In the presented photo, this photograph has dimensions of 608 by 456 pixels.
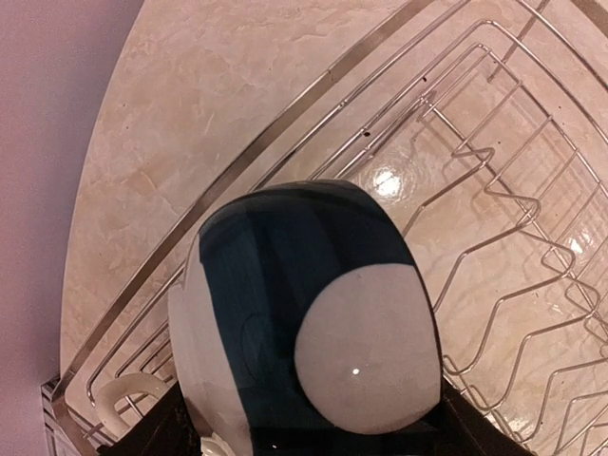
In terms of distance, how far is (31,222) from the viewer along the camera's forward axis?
10.49 inches

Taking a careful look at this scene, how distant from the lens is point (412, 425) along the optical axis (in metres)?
0.07

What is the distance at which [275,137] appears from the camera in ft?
0.79

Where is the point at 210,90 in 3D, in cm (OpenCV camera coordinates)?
(-7.8, -11.3, 25.3)

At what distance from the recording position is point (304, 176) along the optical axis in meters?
0.24

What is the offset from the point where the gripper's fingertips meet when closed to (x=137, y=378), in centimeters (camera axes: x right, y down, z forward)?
(-11.8, 5.3, 10.3)

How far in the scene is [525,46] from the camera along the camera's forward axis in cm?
19.7

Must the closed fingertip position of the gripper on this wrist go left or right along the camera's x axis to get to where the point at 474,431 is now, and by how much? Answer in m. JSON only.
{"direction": "right", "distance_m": 0.038}

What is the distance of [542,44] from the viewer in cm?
19.3

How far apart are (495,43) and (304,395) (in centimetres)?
26.9

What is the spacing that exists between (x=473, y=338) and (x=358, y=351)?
7.36 inches

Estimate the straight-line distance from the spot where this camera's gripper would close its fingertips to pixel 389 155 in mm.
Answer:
174

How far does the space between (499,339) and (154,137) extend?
0.32 meters

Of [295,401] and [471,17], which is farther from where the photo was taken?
[471,17]

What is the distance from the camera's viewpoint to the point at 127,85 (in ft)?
0.90

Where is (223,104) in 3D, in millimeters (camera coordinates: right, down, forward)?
(-65, -99, 250)

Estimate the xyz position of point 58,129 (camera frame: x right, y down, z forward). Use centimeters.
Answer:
(-25.2, -10.1, 26.9)

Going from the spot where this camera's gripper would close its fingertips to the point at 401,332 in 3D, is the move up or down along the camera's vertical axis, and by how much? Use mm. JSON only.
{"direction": "up", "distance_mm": 27}

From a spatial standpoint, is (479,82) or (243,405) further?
(479,82)

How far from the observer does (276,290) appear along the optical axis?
7.4 centimetres

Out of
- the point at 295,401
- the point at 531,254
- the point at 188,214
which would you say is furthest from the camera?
the point at 188,214

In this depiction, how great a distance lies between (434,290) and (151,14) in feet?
1.19

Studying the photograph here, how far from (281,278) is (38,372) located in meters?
0.44

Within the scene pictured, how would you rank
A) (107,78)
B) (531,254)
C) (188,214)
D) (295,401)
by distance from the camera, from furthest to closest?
(107,78) > (188,214) > (531,254) > (295,401)

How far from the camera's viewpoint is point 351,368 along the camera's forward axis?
0.222 feet

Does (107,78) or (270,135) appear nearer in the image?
(270,135)

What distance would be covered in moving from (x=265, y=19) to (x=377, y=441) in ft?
0.95
